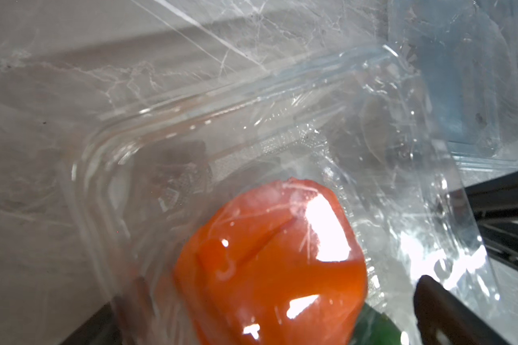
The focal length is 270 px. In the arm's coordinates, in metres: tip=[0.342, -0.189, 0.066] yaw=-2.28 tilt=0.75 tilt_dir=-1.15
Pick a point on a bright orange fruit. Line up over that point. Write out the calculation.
Bright orange fruit: at (262, 327)
Where the gripper would land: (286, 291)
Error right in the picture: about -0.011 m
Error up in the picture: about -0.008 m
Picture right, in the arm's axes = (cos(yaw), sin(yaw)) = (cos(-2.28), sin(-2.28)) = (-0.651, -0.759)
Picture up, in the arm's axes = (-sin(yaw), cos(yaw)) = (0.759, -0.651)
Move = error right * picture right + error up * picture up = -0.011 * (-0.651, -0.759) + (-0.008) * (0.759, -0.651) = (0.001, 0.014) m
Target = tip + move = (0.342, -0.189) + (0.001, 0.014) = (0.343, -0.175) m
Distance to move = sqrt(0.001^2 + 0.014^2) = 0.014 m
Lined up already (within 0.02 m)? 0.014 < 0.02, so yes
